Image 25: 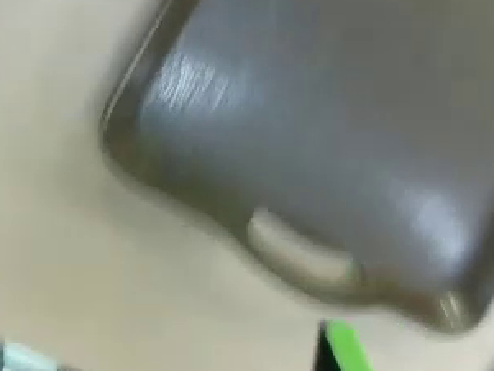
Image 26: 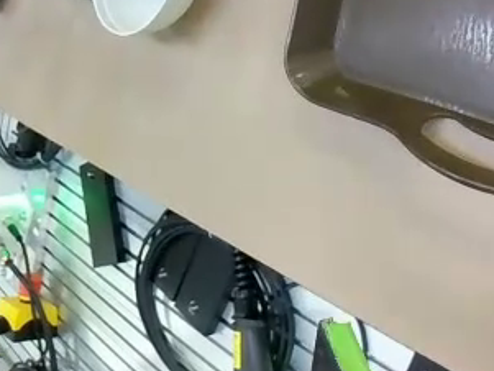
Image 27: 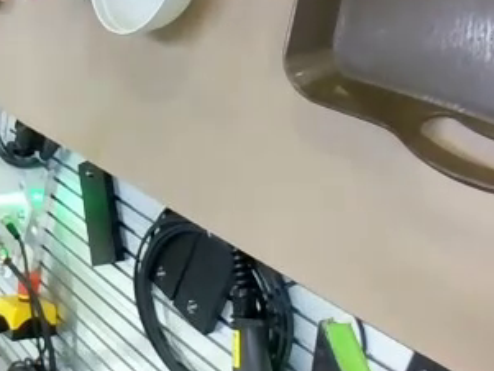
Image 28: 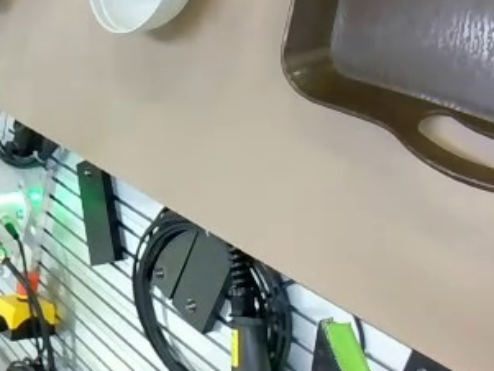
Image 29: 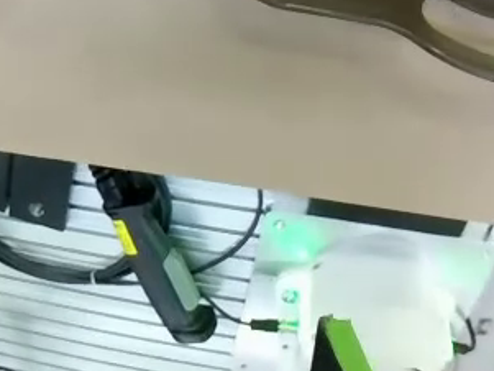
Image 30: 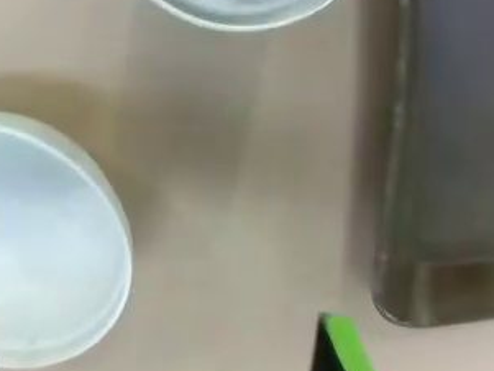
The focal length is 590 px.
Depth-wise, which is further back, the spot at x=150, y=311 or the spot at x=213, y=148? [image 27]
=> the spot at x=150, y=311
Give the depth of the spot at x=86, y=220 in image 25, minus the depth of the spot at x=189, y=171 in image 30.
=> 6.1 centimeters
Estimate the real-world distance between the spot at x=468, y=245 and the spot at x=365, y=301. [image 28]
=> 8.0 centimeters
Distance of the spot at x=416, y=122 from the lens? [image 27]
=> 33.5 centimeters
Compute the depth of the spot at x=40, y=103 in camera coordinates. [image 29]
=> 34.0 centimeters
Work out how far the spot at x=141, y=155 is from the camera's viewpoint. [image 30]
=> 24.4 centimeters
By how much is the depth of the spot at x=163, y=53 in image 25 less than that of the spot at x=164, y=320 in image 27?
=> 42.9 centimeters
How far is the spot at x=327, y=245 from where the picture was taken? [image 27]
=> 39.8 centimeters
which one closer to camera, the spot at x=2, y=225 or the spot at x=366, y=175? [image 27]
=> the spot at x=366, y=175
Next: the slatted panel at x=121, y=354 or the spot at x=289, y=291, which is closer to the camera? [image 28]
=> the spot at x=289, y=291
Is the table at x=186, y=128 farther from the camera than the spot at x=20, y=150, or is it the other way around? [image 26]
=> the spot at x=20, y=150
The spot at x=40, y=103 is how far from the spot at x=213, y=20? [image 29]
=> 11.9 centimeters
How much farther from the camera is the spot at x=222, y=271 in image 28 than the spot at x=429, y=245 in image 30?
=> 36.6 centimeters
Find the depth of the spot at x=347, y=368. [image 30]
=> 11.8 centimeters
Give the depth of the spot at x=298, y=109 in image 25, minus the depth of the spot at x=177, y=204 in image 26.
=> -16.8 centimeters
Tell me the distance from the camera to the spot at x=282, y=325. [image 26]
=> 59.4 centimeters
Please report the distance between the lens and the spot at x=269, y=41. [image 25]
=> 31.2 centimeters
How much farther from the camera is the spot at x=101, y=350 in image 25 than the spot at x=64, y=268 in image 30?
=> 6.6 centimeters
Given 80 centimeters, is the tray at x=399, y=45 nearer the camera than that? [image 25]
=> yes
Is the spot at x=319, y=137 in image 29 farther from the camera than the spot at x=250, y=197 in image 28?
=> no
